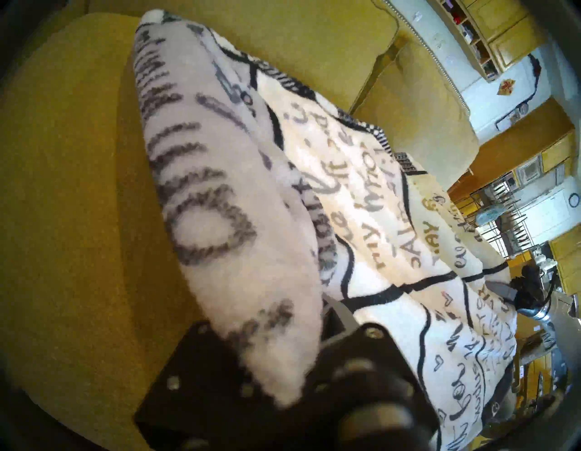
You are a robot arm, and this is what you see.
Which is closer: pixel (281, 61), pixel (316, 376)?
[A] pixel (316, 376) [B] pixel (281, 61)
[A] pixel (316, 376)
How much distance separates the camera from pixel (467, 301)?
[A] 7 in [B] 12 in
[B] 12 in
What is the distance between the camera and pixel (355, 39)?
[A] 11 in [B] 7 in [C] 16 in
[C] 16 in
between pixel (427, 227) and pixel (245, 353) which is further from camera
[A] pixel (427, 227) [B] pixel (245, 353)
[A] pixel (427, 227)
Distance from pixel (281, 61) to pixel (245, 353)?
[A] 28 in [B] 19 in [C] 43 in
[B] 19 in
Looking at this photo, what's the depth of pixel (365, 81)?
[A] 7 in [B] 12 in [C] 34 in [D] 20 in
[D] 20 in
